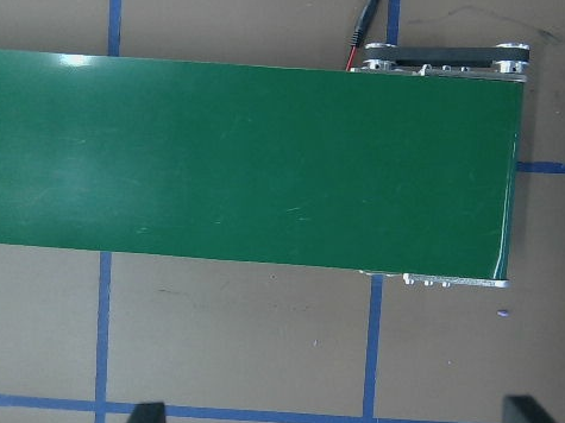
The 3D distance between point (287, 396) and point (227, 101) comes to 11 in.
Relative to the camera, point (200, 360) sits at a depth of 20 in.
In terms of distance to the camera, between point (227, 101) and point (287, 396) the larger belongs to point (287, 396).
In camera coordinates, point (184, 261) has a depth of 20 in.
